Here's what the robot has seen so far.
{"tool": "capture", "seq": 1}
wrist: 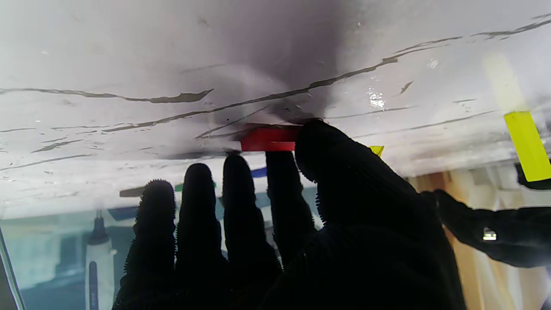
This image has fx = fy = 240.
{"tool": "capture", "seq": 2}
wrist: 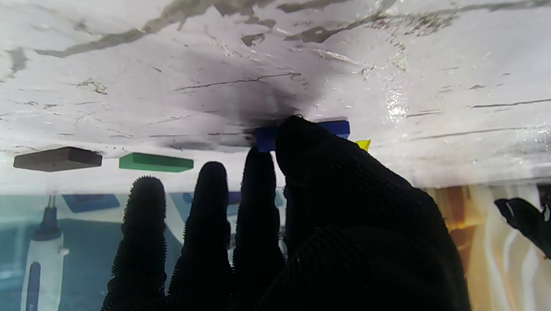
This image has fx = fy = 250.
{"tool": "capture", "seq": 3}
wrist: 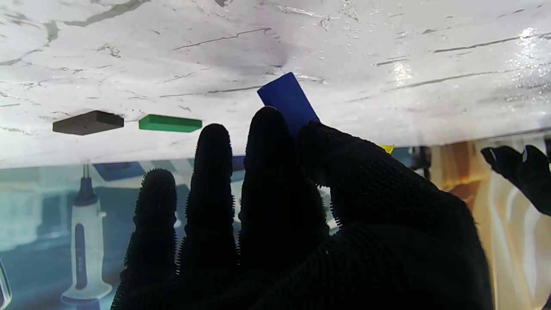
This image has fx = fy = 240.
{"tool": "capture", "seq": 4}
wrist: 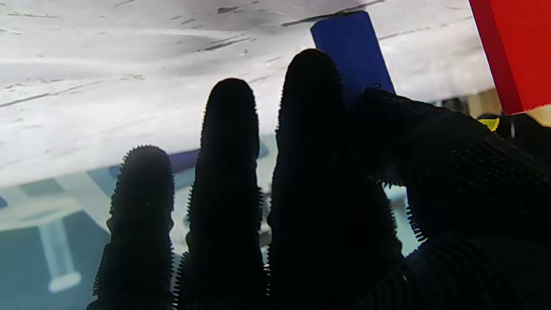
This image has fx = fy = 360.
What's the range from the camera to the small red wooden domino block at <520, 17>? 77 mm
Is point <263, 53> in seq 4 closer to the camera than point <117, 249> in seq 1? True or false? True
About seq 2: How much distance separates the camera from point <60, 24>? 46 mm
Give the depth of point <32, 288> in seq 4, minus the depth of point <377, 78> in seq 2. 462 mm
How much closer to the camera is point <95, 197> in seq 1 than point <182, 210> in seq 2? 338 mm
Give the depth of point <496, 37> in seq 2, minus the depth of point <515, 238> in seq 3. -1207 mm
